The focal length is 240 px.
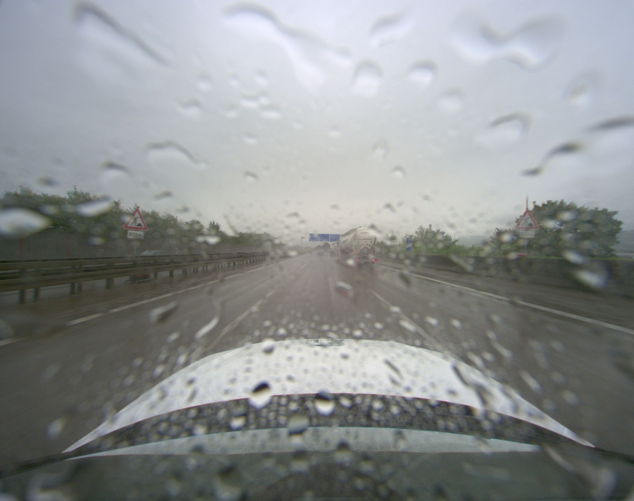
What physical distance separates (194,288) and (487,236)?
1478 centimetres

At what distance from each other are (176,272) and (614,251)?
28.5 m

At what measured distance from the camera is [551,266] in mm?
10057

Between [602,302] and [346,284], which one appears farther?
[346,284]

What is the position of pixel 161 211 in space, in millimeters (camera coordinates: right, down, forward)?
(-7621, -1740, 11300)

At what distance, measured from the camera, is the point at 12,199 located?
25524 millimetres

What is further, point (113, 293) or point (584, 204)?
point (584, 204)

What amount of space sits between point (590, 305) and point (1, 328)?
45.6ft

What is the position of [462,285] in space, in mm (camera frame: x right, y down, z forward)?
(5923, 1513, 9981)

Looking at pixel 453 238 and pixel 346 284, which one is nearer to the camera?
pixel 346 284

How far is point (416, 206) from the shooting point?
90.8ft

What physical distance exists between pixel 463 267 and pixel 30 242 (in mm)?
38189

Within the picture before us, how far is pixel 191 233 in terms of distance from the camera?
1184 cm

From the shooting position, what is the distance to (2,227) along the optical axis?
2159 centimetres

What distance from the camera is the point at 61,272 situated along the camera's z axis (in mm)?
8431

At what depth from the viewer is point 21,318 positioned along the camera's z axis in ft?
18.0

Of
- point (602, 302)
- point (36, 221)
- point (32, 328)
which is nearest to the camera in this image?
point (32, 328)

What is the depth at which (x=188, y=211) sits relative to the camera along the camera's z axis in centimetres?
1177

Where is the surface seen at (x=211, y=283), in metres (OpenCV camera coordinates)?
(-5.42, 1.67, 11.73)

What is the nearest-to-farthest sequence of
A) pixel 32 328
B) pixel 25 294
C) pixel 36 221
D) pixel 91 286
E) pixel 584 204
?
pixel 32 328 < pixel 25 294 < pixel 91 286 < pixel 584 204 < pixel 36 221

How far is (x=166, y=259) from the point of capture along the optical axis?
450 inches

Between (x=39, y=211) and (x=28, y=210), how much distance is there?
97 cm

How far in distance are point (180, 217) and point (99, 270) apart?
387 cm
